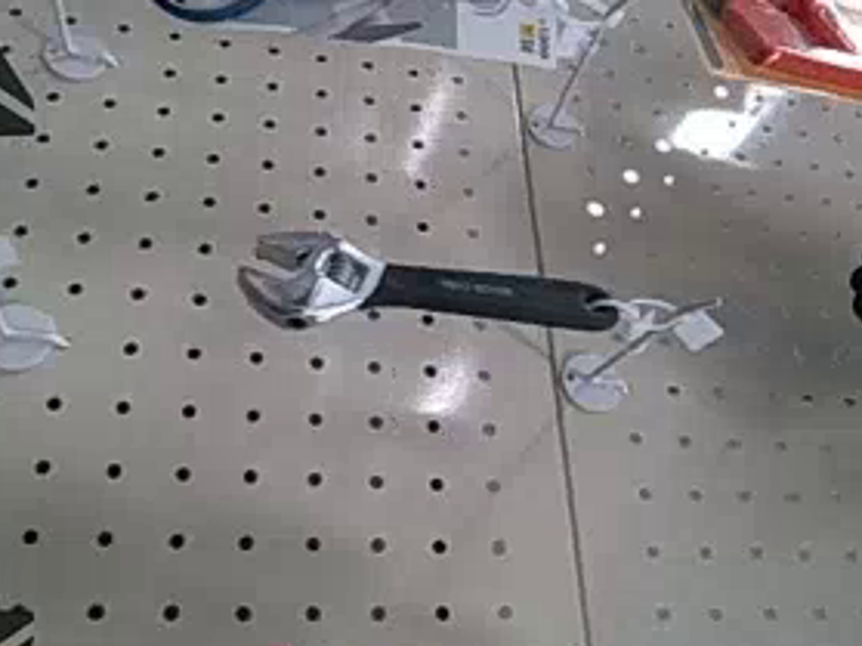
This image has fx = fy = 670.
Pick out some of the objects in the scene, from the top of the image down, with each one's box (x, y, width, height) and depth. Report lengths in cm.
1. white pegboard hook: [43, 0, 77, 80]; 36.6 cm
2. white pegboard hook: [525, 0, 108, 148]; 42.2 cm
3. white pegboard hook: [562, 300, 161, 114]; 35.4 cm

